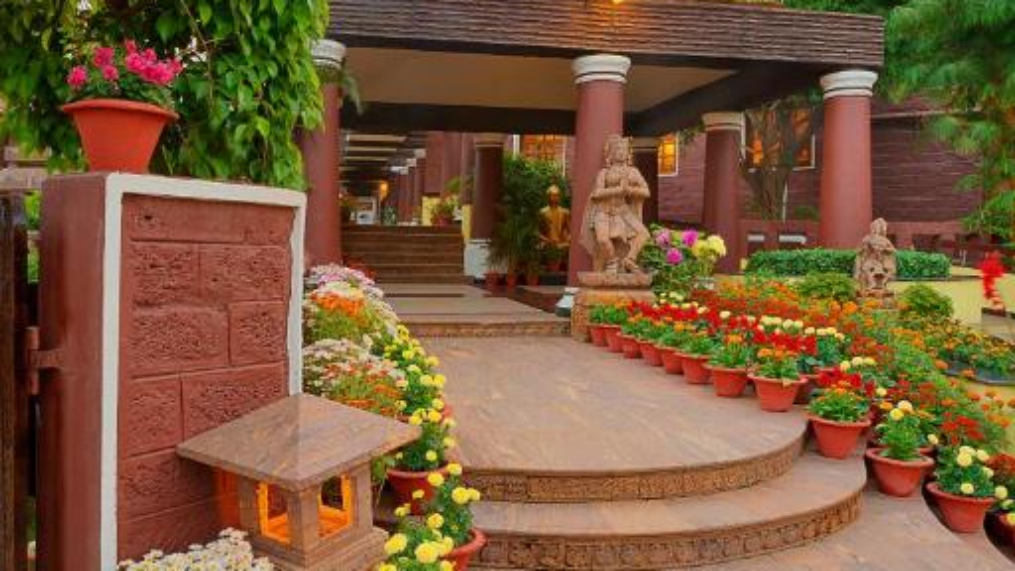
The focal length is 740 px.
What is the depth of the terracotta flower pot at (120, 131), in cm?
241.8
